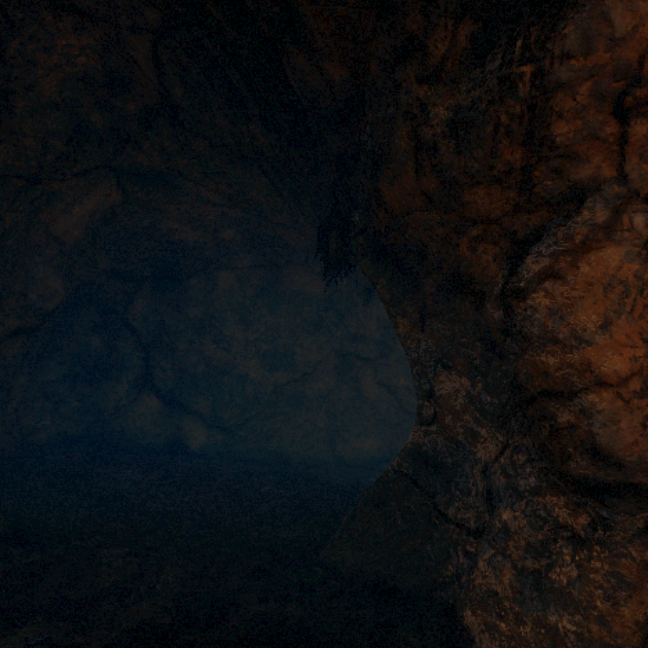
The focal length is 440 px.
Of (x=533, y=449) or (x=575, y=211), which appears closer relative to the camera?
(x=575, y=211)

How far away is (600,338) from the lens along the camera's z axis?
2.58 metres

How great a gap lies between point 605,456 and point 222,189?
6.49 m

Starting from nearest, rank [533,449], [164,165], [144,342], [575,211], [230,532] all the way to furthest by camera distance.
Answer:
[575,211]
[533,449]
[230,532]
[164,165]
[144,342]

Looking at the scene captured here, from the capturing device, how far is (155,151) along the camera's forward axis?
19.3ft

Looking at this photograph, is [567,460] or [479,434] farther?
[479,434]

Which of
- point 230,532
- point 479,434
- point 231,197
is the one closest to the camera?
point 479,434

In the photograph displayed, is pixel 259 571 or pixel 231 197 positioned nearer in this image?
pixel 259 571

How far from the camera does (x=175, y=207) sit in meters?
7.47

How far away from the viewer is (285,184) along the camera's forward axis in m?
7.02

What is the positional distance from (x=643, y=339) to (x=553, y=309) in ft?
1.76

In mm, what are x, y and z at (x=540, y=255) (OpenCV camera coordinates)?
(1518, -481, 2927)

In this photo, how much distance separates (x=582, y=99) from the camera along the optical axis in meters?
2.41

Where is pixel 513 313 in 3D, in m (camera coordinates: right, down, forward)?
(1.37, -0.08, 3.08)

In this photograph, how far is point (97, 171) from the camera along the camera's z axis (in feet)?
19.0

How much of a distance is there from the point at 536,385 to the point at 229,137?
15.9ft

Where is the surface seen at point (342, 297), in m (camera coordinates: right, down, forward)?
(0.49, -0.69, 10.87)

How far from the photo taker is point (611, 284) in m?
2.55

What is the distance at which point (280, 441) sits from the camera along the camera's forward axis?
9.67m

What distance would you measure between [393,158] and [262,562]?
4094mm

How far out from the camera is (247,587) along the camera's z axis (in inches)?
163

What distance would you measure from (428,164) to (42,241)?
5.89m

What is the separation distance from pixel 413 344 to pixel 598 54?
3.65 meters
